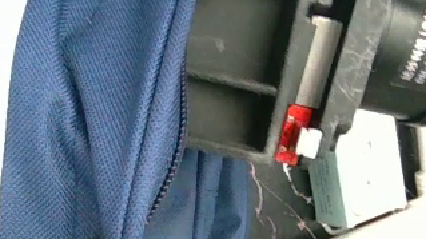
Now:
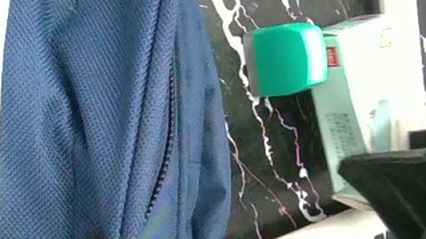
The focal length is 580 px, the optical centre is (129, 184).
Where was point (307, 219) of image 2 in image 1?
[328, 233]
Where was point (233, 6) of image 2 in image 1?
hidden
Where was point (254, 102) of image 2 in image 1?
hidden
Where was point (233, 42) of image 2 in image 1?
hidden
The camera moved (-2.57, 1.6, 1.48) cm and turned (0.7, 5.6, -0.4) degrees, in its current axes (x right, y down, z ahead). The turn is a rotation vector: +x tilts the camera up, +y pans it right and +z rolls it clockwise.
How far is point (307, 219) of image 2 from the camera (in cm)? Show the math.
Match in image 1: (328, 233)
Lens distortion: small
Corrected for the turn = (328, 233) rotated by (-0.7, -5.6, 0.4) degrees = (266, 240)
Disparity in x = 266 − 307 = -41 px
Pixels from centre = 266 − 129 = 137 px
Depth = (focal length × move right − pixels from centre × move ahead) / disparity = (580 × (-2.57) − 137 × 1.48) / (-41) = (-1490.6 − 202.76) / (-41) = -1693.36 / (-41) = 41.3 cm
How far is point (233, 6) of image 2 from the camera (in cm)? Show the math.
Match in image 1: hidden, so can't triangulate
Estimated depth ≈ 37.2 cm
